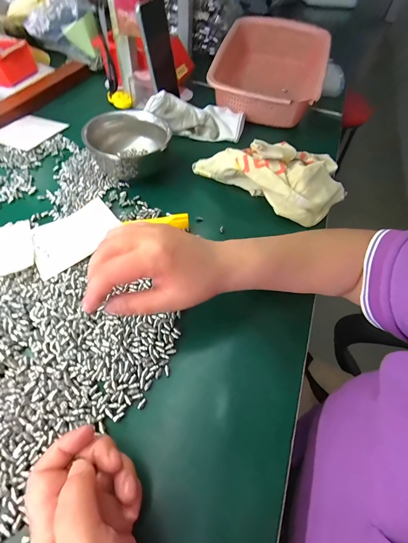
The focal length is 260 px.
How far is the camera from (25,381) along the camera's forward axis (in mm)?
243

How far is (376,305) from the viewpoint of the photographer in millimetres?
291

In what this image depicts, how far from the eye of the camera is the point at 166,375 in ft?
0.851

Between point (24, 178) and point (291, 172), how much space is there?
0.400 m

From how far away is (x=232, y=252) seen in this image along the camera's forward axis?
0.248 metres

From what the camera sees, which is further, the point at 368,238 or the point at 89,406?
the point at 368,238

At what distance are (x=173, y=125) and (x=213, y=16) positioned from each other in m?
0.413

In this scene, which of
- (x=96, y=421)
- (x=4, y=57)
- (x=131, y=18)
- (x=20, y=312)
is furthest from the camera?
(x=4, y=57)

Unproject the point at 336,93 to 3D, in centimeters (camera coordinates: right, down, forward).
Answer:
(31.1, -41.9, 62.1)

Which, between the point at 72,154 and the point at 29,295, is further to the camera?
the point at 72,154

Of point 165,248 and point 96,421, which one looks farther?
point 96,421

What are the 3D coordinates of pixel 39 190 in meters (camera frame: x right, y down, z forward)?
(-0.247, -0.122, 0.397)

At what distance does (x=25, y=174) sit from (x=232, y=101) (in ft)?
1.277

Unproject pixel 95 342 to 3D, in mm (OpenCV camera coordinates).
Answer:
(-111, 73, 270)

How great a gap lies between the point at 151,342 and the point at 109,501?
0.127 meters

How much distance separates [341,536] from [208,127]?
0.564m

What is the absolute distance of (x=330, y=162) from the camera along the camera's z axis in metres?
0.385

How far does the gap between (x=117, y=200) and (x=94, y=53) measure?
1.474 feet

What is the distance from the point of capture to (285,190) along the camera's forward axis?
1.202 ft

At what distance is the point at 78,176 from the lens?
0.414 metres

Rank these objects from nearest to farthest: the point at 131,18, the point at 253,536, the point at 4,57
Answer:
the point at 253,536 < the point at 131,18 < the point at 4,57

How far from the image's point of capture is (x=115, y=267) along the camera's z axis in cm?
20.2

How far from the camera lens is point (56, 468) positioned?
180 mm
